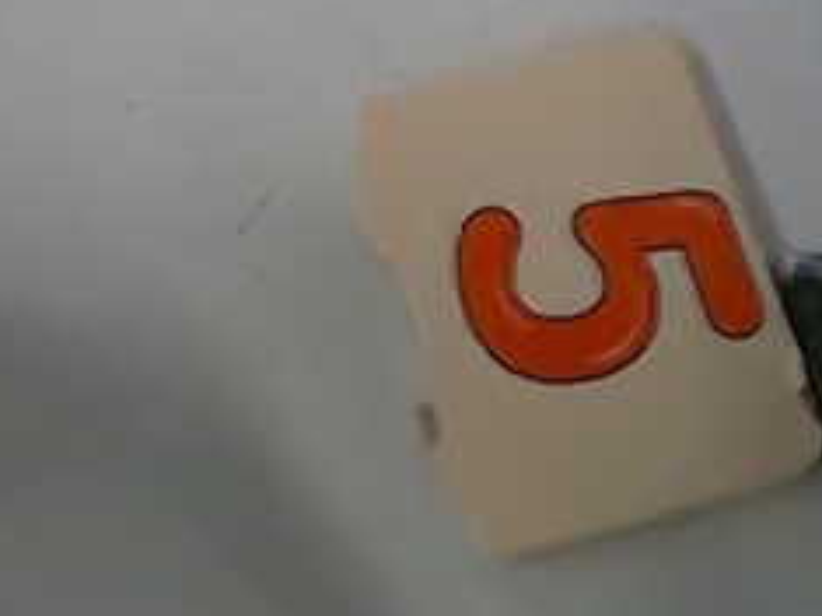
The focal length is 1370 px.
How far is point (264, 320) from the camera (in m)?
0.106
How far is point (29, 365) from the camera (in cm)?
10.7
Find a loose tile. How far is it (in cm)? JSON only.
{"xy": [589, 292], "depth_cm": 10.4}
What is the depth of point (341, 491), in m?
0.102
